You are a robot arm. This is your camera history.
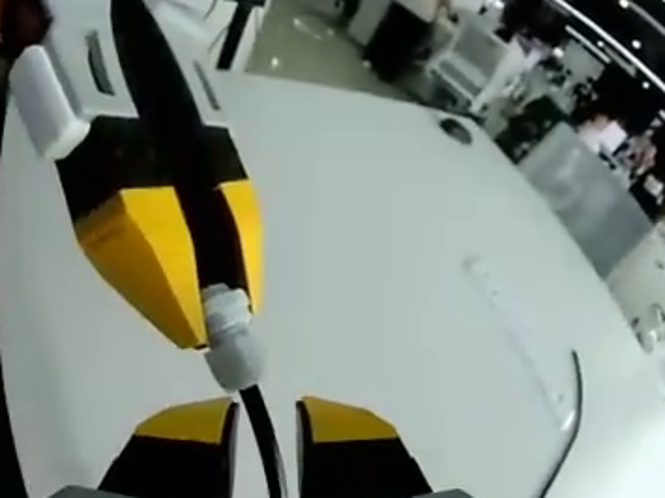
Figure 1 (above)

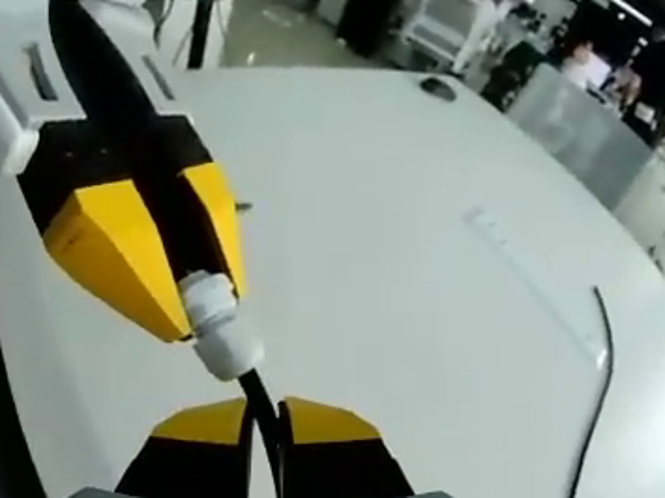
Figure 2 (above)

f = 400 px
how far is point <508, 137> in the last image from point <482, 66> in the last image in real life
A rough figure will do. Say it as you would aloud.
two thousand four hundred forty-six millimetres
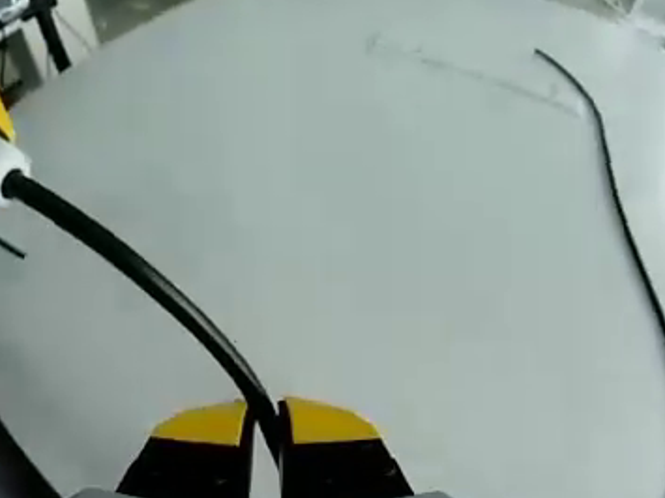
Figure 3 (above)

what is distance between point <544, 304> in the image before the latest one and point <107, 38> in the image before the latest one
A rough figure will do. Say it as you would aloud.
five hundred sixty-two millimetres
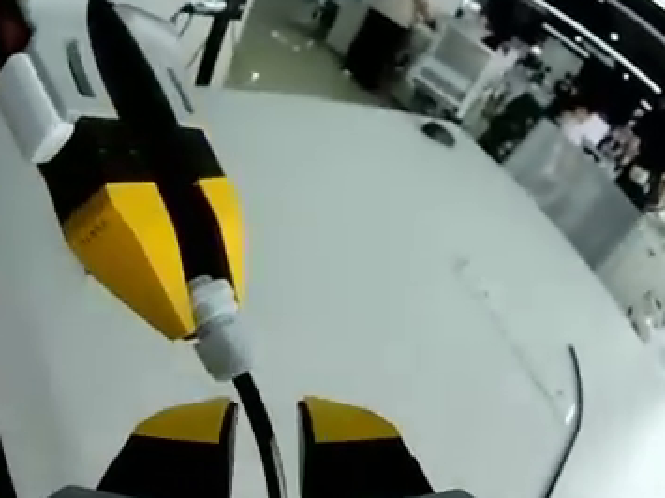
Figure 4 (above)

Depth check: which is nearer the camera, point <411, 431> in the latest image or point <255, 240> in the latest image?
point <411, 431> in the latest image
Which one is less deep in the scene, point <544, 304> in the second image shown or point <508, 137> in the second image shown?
point <544, 304> in the second image shown
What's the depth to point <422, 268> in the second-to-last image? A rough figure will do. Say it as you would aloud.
two hundred seventy-four millimetres
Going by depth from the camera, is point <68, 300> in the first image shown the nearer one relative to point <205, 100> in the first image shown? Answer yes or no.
no
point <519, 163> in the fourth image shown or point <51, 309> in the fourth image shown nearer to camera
point <51, 309> in the fourth image shown
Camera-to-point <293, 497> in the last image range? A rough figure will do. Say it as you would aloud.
two hundred fifty-five millimetres
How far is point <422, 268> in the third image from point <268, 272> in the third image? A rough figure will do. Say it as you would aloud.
one hundred seven millimetres
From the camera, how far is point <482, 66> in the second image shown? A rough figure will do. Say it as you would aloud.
two thousand eight hundred ninety millimetres
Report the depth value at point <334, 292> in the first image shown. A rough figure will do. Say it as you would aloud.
four hundred twelve millimetres
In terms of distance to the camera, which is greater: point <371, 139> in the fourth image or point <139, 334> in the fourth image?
point <371, 139> in the fourth image
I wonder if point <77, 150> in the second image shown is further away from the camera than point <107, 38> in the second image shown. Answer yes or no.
no
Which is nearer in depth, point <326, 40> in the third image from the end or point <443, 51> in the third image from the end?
point <443, 51> in the third image from the end
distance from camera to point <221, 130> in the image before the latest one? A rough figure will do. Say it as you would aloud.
three hundred seventy-four millimetres
